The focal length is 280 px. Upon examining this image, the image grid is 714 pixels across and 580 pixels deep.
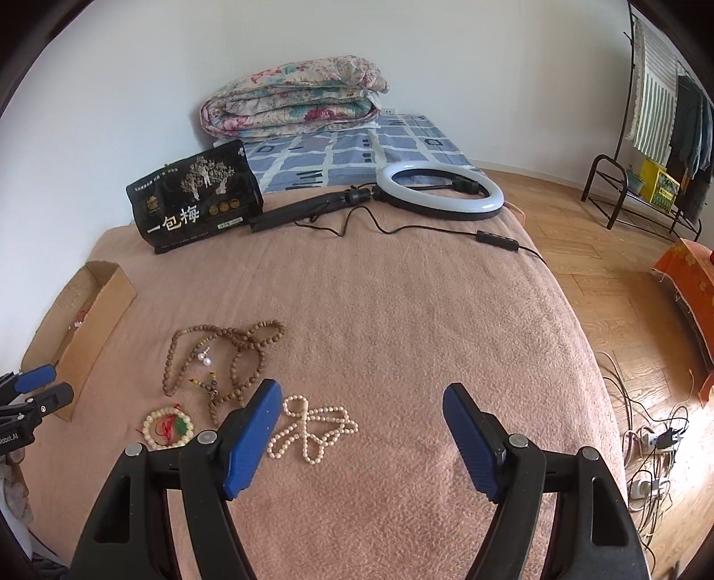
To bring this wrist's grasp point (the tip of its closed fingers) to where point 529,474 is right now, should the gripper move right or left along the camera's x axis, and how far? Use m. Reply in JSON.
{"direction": "right", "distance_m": 0.046}

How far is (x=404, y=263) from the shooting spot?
1.151ft

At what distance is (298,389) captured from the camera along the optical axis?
242 mm

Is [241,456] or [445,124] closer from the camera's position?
[241,456]

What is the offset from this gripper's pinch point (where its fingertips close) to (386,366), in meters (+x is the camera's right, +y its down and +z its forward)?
(0.024, 0.016, 0.126)

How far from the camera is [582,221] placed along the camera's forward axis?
106.3cm

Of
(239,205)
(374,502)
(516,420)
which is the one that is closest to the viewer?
(374,502)

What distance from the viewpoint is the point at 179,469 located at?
59 mm

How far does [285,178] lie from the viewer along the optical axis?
0.599 meters

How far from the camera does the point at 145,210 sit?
0.352 metres

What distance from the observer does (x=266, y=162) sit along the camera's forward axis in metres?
0.698

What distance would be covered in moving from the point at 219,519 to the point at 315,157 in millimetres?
825

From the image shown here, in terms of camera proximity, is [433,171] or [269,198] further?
[433,171]

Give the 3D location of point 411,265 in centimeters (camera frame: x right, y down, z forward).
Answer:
(6.7, -5.8, 34.7)

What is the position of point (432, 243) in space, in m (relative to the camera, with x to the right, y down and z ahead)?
(0.104, -0.095, 0.377)

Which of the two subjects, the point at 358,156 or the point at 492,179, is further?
the point at 492,179

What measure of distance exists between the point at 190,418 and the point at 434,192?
0.526 meters

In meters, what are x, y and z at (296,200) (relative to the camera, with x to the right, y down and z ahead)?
(-0.118, -0.204, 0.472)

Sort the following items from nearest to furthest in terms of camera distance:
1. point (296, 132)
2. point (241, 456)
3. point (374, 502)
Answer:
point (241, 456), point (374, 502), point (296, 132)

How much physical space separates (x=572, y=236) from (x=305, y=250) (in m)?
1.244

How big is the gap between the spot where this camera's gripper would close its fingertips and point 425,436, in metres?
0.119

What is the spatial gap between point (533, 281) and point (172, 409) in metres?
0.463

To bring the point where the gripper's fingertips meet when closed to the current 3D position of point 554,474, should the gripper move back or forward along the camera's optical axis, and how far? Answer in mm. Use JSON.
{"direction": "back", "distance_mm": 72}

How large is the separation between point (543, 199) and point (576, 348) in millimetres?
1373

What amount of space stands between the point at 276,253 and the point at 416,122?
108.0 centimetres

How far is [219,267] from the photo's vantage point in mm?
366

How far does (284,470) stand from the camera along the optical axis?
0.194 metres
